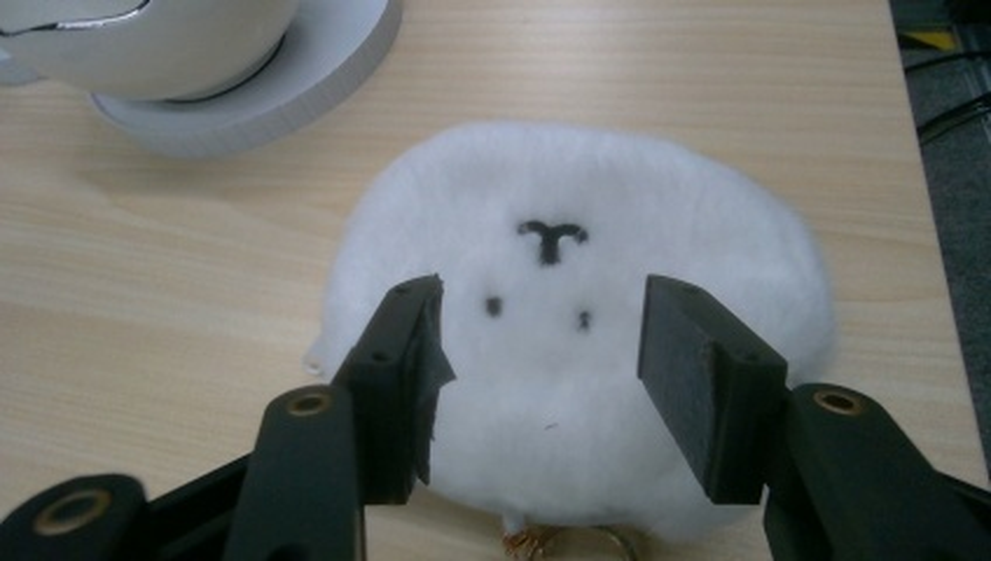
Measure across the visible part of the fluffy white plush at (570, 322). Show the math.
Physical span ≈ 13.1 cm
Endpoints: (473, 505), (667, 142)
Span in pixels = √((667 - 473)² + (505 - 142)²) = 412 px
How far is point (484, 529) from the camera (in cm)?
14.5
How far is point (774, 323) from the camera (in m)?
0.135
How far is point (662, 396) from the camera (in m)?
0.095
